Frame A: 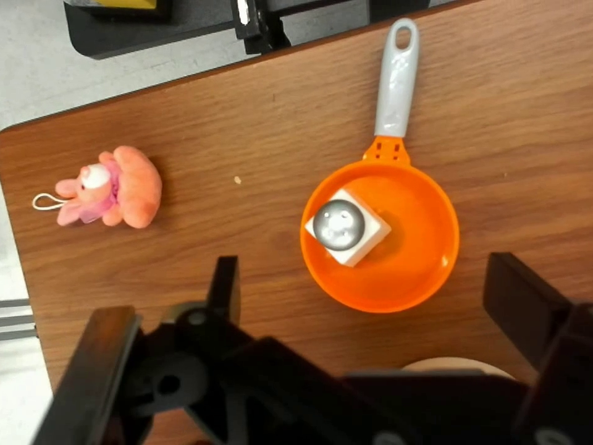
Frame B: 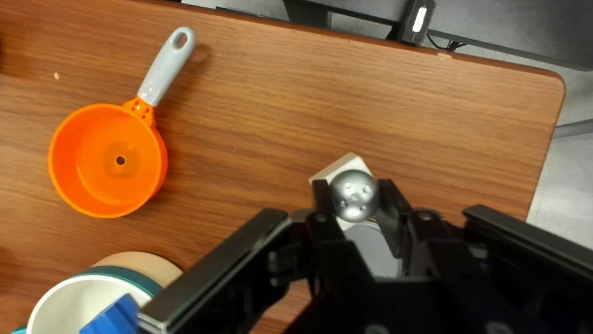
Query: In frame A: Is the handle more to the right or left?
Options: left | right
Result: right
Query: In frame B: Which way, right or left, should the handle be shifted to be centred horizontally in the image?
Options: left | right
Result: right
